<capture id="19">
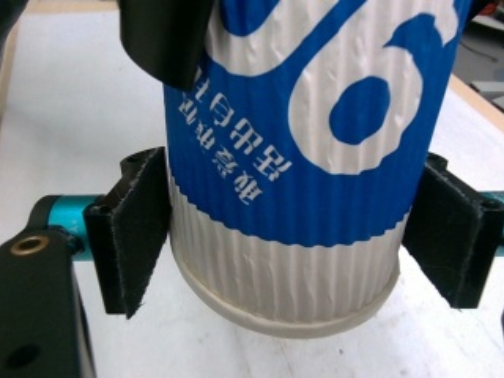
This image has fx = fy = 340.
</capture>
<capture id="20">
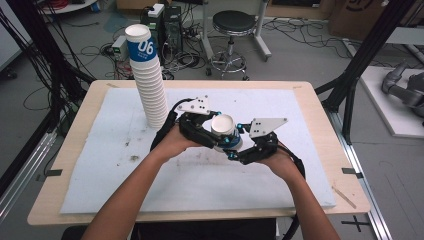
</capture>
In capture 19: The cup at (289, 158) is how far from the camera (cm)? 9
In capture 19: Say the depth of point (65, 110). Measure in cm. 31
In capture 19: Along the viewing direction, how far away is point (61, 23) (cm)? 42
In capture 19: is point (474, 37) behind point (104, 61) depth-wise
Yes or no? yes
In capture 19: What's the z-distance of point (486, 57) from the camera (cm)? 212
